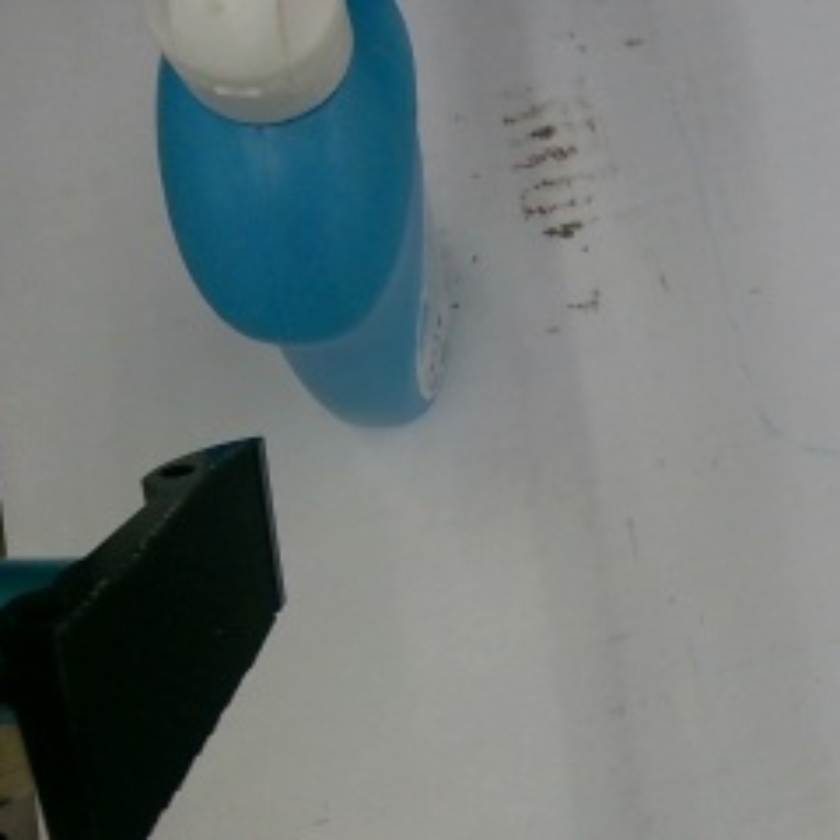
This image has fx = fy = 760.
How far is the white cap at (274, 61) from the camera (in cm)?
12.7
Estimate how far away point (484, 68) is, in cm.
33.0
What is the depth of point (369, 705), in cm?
28.6
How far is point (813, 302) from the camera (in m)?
0.323
